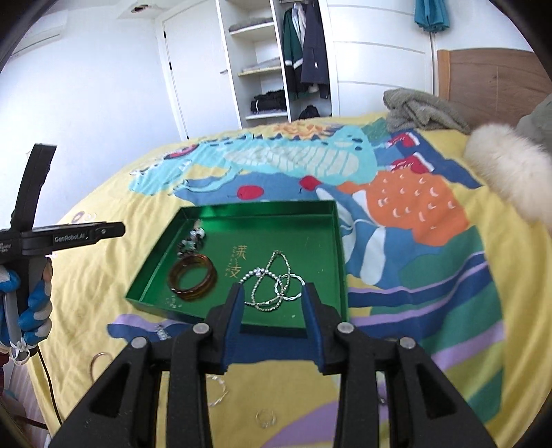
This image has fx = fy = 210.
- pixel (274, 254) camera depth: 0.31 metres
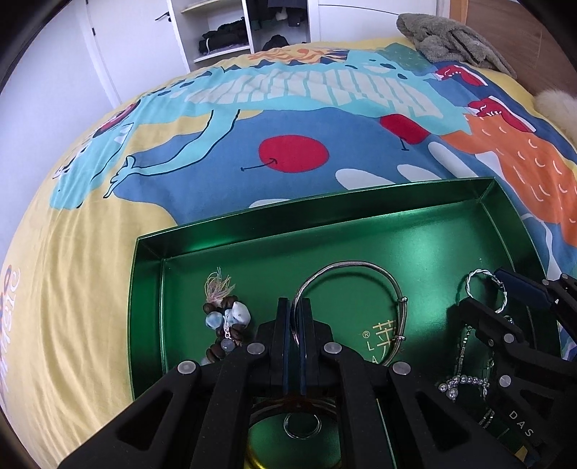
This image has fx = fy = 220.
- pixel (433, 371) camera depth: 0.10 metres
